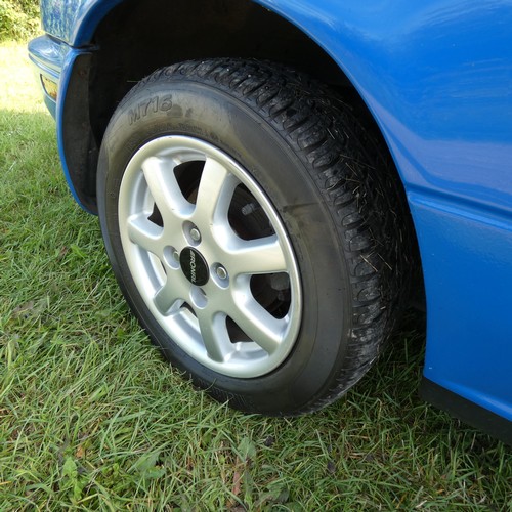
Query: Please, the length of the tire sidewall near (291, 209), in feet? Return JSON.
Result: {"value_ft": 1.7}
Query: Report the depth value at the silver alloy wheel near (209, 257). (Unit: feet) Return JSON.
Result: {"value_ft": 4.1}
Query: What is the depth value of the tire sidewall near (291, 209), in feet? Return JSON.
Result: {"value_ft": 3.6}
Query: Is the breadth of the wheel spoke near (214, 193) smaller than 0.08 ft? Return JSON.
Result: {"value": false}
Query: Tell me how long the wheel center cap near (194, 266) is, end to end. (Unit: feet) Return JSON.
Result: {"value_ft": 0.2}
